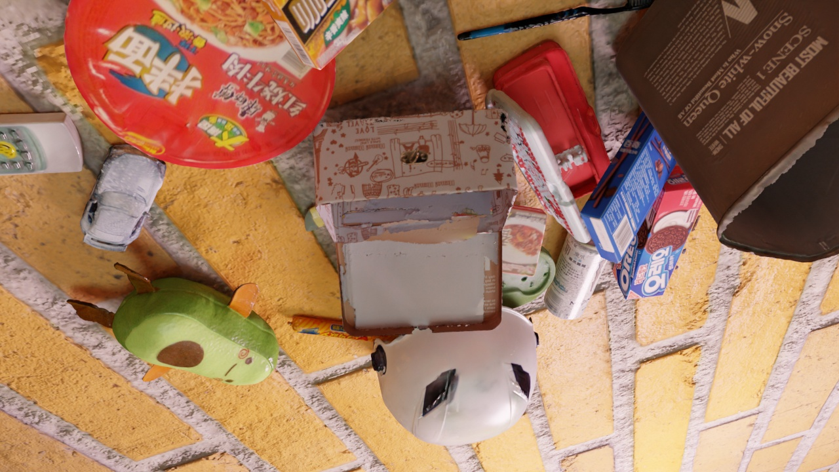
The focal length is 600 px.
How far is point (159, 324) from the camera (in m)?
0.652
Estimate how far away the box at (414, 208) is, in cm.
60.3
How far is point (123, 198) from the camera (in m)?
0.559
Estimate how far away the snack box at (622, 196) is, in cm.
64.1
